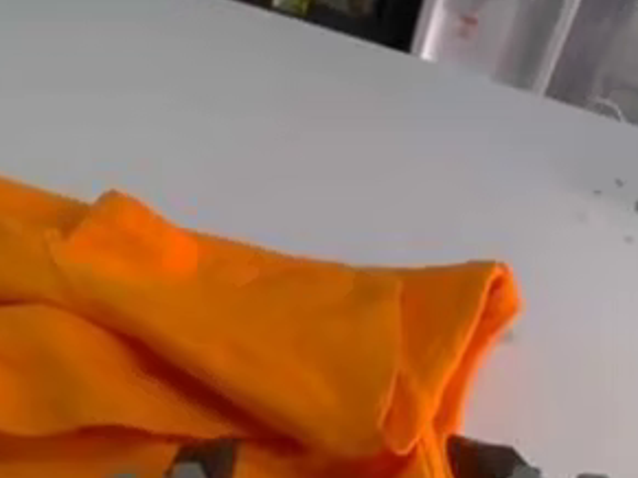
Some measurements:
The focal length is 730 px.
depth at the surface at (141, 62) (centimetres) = 53
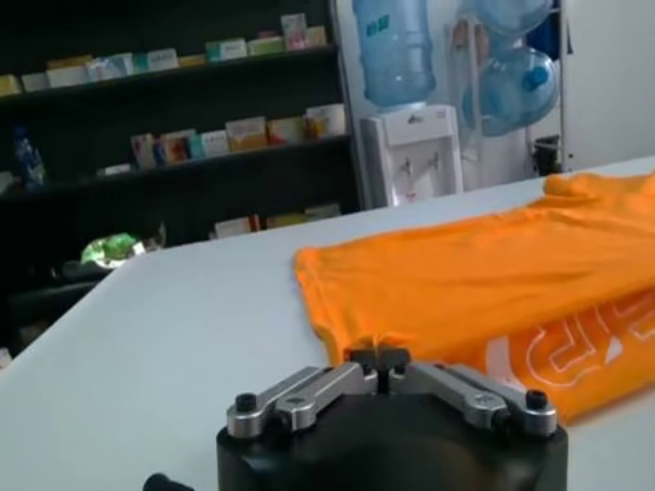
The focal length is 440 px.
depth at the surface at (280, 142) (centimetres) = 174
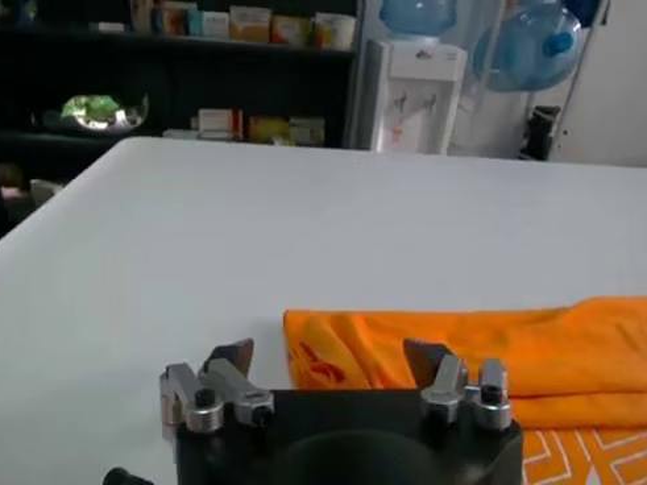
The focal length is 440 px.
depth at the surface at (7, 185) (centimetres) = 188
